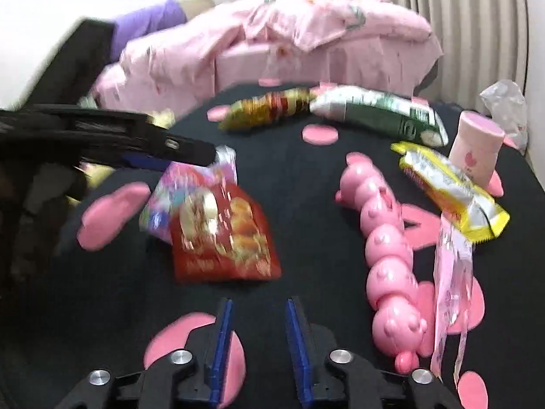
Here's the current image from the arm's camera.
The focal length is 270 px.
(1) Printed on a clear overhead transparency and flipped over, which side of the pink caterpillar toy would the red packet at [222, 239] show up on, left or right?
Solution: Right
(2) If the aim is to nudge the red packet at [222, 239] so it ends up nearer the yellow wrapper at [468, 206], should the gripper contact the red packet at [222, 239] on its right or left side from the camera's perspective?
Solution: Left
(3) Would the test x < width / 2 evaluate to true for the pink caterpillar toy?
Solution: No
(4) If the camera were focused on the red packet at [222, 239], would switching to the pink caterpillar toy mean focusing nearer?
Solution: Yes
